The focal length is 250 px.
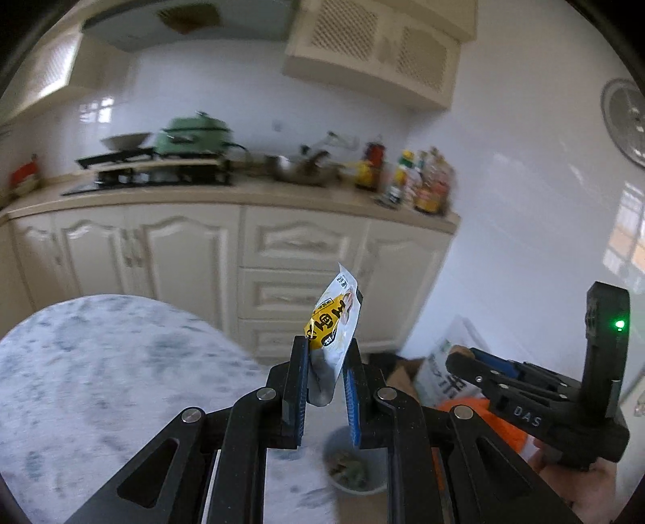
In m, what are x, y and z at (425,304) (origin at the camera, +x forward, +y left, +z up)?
(1.103, -0.480, -0.128)

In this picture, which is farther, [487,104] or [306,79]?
[306,79]

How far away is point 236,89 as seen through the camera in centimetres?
94.2

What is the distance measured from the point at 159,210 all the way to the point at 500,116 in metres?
1.236

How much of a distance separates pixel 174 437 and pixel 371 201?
902 millimetres

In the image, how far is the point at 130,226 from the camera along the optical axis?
0.655 meters

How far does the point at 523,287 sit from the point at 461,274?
29.6 centimetres

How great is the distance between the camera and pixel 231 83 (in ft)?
3.021

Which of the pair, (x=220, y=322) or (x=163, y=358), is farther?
(x=220, y=322)

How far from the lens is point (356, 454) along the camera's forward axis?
2.468 feet

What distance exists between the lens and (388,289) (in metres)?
1.003

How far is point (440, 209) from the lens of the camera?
3.145 ft

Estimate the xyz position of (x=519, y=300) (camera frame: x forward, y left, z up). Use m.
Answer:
(0.642, -0.646, -0.079)

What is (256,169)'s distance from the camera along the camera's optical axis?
3.312 ft

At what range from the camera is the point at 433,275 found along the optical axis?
3.334 feet

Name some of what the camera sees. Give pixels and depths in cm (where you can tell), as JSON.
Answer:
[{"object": "bottles", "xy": [419, 182], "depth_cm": 91.3}, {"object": "wrapper", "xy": [335, 322], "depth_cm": 11.5}, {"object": "table", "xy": [100, 362]}, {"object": "kitchen worktop", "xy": [242, 193], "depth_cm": 69.4}, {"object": "floor bin", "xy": [354, 463], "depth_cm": 71.9}]

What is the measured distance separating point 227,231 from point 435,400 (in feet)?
3.114

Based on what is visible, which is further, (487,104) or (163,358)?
(487,104)
